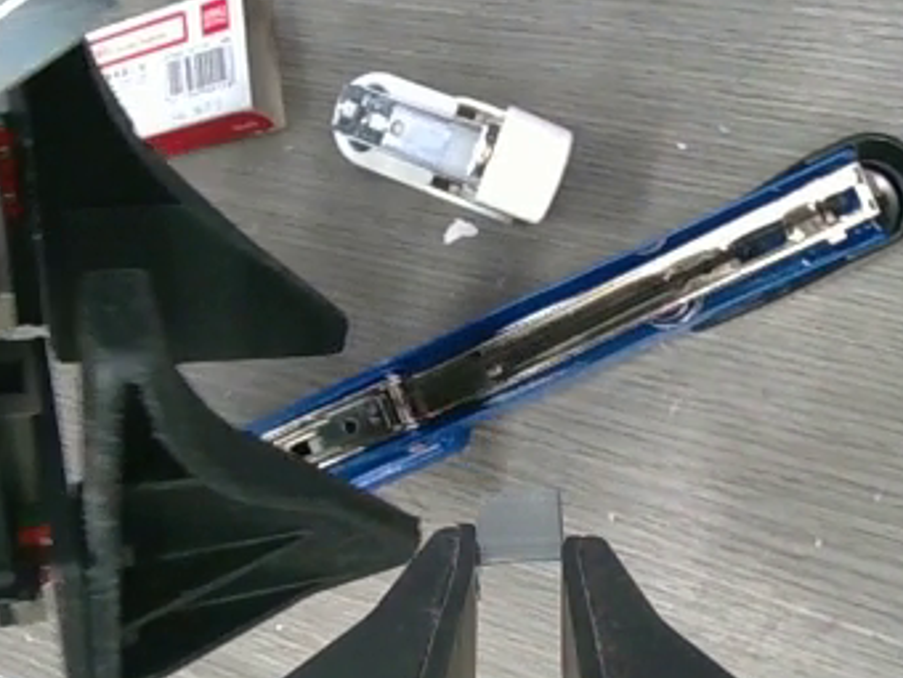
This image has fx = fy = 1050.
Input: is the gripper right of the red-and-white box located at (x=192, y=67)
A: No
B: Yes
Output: B
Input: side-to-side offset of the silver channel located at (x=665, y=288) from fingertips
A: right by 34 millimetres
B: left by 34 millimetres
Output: A
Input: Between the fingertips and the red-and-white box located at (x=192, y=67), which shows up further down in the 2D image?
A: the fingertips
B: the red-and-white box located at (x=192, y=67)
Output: A
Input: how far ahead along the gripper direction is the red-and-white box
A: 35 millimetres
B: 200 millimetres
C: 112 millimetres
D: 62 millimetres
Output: B
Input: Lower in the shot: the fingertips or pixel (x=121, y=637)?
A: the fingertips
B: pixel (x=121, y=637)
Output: B
